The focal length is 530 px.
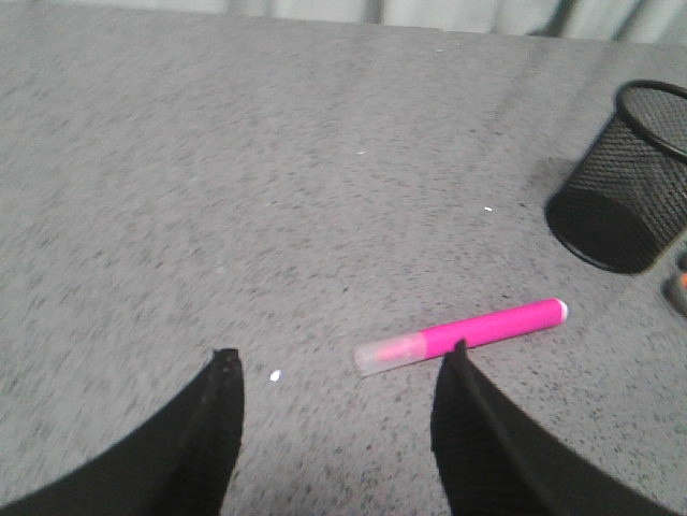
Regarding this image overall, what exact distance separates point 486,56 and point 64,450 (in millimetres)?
496

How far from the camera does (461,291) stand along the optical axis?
1.040 ft

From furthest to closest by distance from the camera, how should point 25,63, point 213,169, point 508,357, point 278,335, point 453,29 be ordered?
point 453,29 → point 25,63 → point 213,169 → point 508,357 → point 278,335

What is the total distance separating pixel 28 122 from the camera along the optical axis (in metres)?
0.339

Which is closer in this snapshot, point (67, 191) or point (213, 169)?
point (67, 191)

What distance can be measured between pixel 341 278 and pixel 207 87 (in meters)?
0.198

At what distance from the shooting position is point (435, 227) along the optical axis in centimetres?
35.1

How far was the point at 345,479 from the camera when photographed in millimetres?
230

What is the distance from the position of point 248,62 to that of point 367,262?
0.222 meters

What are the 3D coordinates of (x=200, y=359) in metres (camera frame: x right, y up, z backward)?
(-0.069, -0.059, -0.254)

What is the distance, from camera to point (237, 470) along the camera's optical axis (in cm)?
22.4

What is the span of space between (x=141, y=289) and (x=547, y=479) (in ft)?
0.794

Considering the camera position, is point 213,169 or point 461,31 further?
point 461,31

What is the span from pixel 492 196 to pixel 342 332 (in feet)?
0.560

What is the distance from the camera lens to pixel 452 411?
0.102m

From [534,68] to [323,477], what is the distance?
0.466 metres

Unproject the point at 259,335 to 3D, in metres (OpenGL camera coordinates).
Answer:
(-0.043, -0.050, -0.269)

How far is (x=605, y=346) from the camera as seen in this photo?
310 millimetres

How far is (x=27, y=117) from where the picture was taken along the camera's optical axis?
341mm

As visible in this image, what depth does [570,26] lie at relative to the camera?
63.6 centimetres

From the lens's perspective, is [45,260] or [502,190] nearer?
[45,260]

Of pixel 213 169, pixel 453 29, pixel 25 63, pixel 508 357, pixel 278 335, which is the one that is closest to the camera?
pixel 278 335

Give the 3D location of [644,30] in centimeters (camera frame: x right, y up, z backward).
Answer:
(36.9, 25.3, -65.7)
